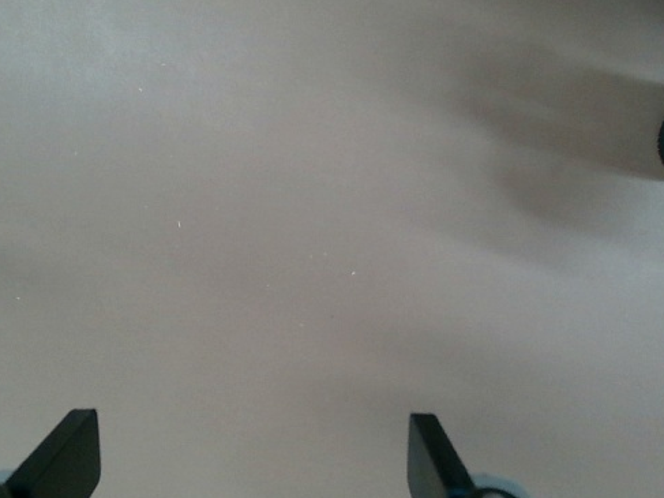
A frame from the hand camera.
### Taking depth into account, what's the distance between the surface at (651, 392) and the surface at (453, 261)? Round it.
27 cm

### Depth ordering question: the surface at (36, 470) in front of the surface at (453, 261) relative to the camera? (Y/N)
Y

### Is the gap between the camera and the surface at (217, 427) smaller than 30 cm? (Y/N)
N

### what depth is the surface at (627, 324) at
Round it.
60 cm

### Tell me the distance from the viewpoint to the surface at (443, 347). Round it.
59 cm

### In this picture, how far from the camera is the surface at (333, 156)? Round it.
55 cm

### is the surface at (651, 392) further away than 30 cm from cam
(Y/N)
Y

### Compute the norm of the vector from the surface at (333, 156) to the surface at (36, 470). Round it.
46 cm

